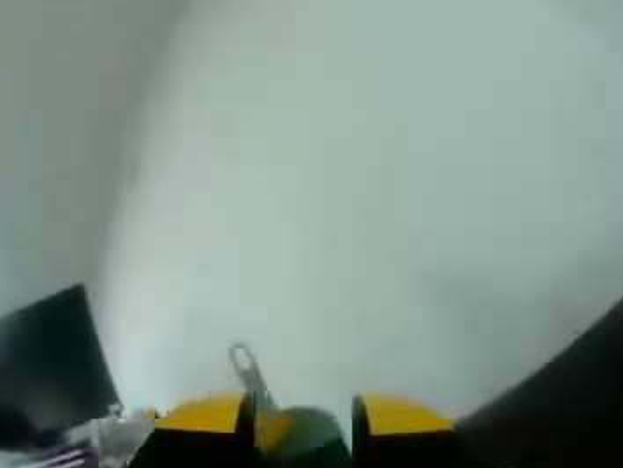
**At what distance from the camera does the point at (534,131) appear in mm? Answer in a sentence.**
From where the picture was taken, the point at (534,131) is about 502 mm away.

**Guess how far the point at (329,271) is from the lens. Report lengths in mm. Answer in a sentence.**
In this image, the depth of the point at (329,271) is roughly 818 mm.

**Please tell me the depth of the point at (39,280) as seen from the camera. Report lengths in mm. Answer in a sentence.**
The estimated depth of the point at (39,280) from the camera is 1617 mm.

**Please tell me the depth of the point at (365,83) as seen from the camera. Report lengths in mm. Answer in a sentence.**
Seen from the camera, the point at (365,83) lies at a depth of 721 mm.

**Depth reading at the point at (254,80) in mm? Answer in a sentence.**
Measured from the camera, the point at (254,80) is 965 mm away.

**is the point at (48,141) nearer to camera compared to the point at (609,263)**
no

